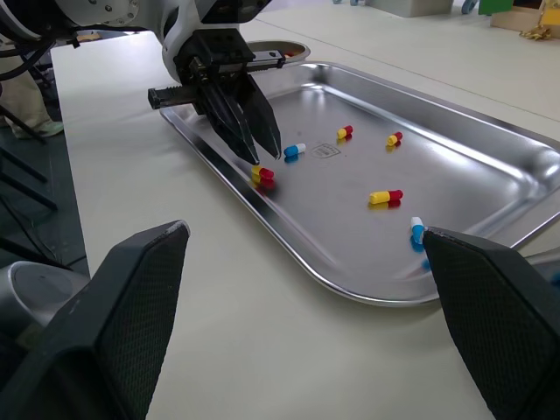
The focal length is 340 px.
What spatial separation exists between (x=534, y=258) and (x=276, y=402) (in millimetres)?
132

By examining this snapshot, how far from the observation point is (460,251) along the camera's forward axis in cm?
8.3

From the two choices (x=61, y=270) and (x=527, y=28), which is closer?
(x=61, y=270)

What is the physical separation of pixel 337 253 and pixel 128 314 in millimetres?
147

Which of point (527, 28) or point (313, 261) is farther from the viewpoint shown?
point (527, 28)

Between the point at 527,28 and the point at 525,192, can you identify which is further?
the point at 527,28

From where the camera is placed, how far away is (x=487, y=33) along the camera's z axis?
1.776ft

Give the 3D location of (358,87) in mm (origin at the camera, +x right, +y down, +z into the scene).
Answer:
(82, -133, 361)

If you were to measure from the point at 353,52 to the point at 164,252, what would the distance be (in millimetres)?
516

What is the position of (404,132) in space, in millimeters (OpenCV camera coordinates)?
(111, -71, 305)

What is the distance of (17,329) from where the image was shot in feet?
1.066

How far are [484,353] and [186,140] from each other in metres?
0.239

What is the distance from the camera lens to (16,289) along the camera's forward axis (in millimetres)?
337

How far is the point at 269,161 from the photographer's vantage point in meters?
0.278

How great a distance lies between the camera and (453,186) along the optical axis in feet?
0.784

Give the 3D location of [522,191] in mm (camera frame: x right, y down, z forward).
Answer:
(164, -14, 228)

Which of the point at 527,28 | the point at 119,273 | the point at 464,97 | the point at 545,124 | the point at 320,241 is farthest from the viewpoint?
the point at 527,28

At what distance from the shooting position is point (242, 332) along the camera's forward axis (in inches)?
6.40

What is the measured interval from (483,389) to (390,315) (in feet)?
0.296

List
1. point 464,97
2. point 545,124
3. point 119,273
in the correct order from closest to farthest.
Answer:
point 119,273 → point 545,124 → point 464,97

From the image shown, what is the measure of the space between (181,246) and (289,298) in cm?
9.2

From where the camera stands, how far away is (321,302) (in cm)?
17.2

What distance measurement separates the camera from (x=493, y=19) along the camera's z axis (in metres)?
0.559
